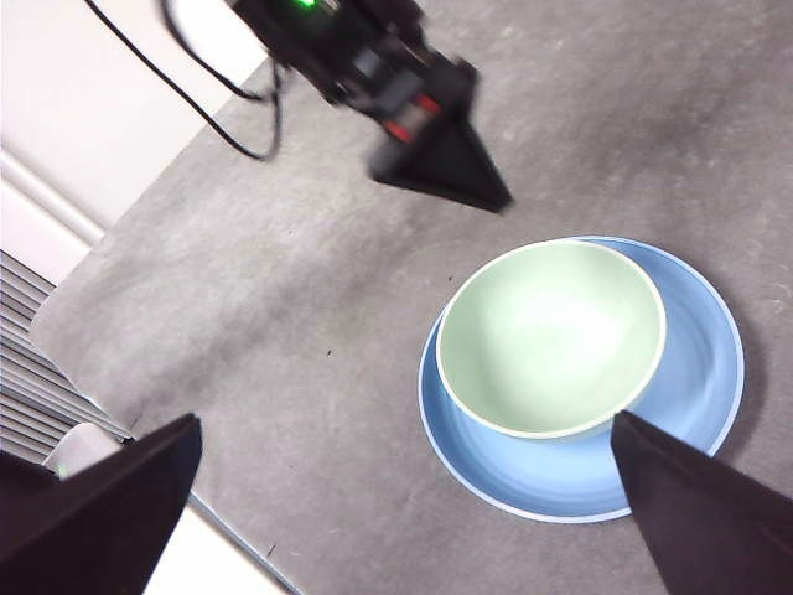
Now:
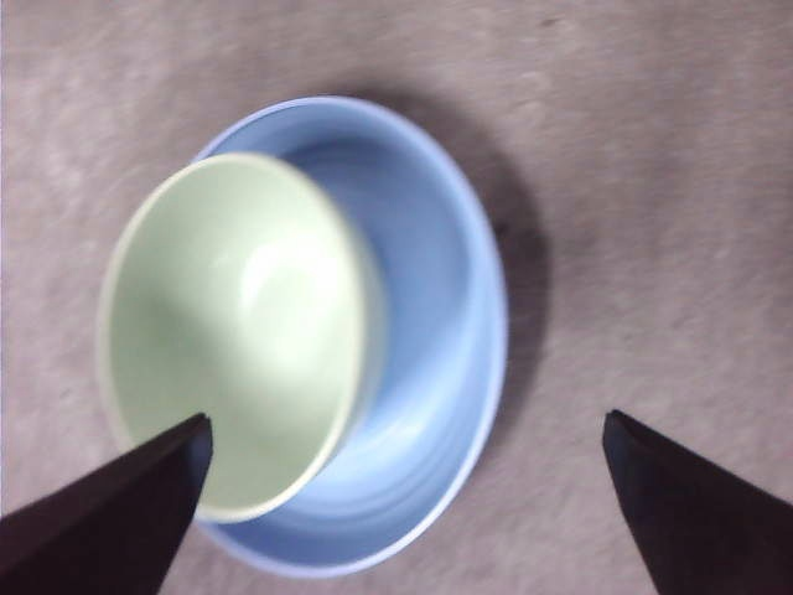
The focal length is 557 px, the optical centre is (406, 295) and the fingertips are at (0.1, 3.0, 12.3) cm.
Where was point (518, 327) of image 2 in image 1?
[736, 423]
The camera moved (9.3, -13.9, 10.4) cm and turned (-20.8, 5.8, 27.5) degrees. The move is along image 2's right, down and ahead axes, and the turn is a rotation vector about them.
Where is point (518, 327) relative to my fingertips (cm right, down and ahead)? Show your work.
Match in image 1: (736, 423)
Lens distortion: small
With the camera's turn undone = (736, 423) rotated by (20.8, -5.8, -27.5) degrees = (648, 74)
Disparity in y = 74 - 327 = -253 px
Pixels from centre = 74 - 295 = -221 px
Depth = (focal length × move down - pixels from centre × move ahead) / disparity = (557 × (-13.9) - (-221) × 10.4) / (-253) = (-7742.3 - (-2298.4)) / (-253) = -5443.9 / (-253) = 21.5 cm
Right of the camera = (x - centre x) × depth / focal length = (518 - 406) × 21.5 / 557 = 4.3 cm
Down from the camera = (y - centre y) × depth / focal length = (327 - 295) × 21.5 / 557 = 1.2 cm
From the fingertips = (right, down, depth) - fingertips = (4.3, 1.2, 21.5) - (0.1, 3.0, 12.3) = (4.2, -1.8, 9.2) cm
Between the fingers? no
